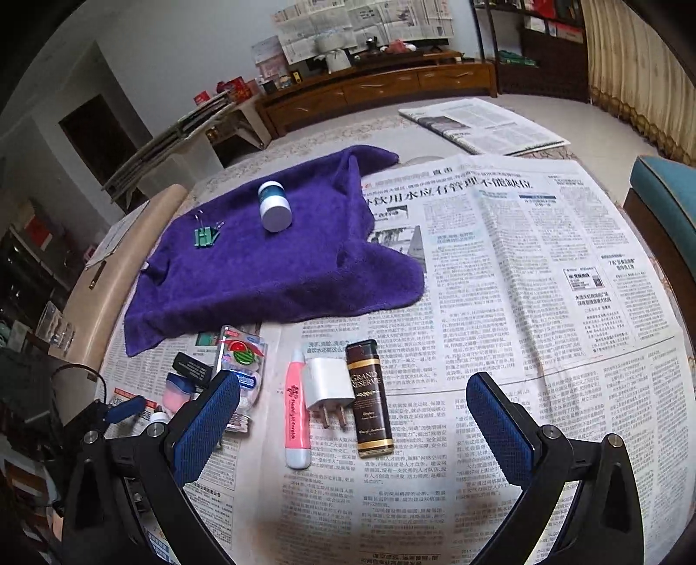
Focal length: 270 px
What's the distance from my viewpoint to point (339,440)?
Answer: 16.0 cm
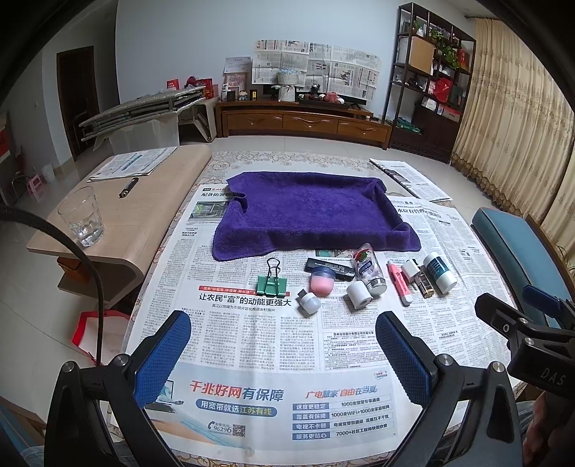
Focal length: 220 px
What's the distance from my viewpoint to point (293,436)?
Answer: 17.8 cm
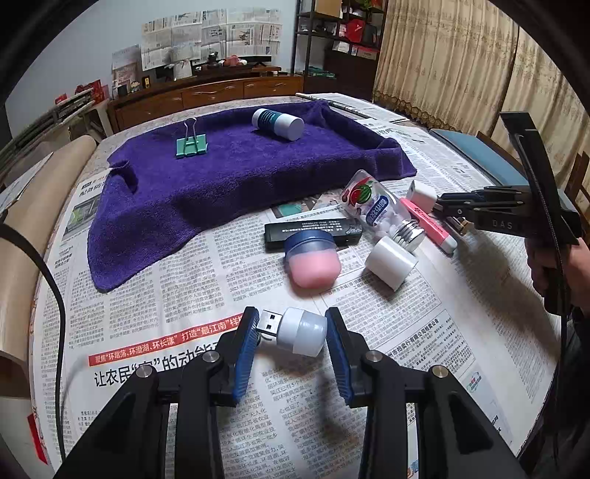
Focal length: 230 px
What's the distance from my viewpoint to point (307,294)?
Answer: 15.0 cm
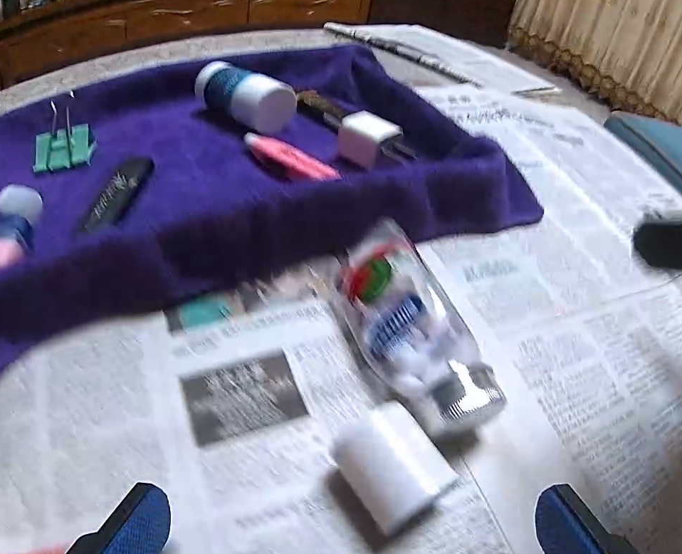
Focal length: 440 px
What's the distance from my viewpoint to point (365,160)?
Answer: 25.3 cm
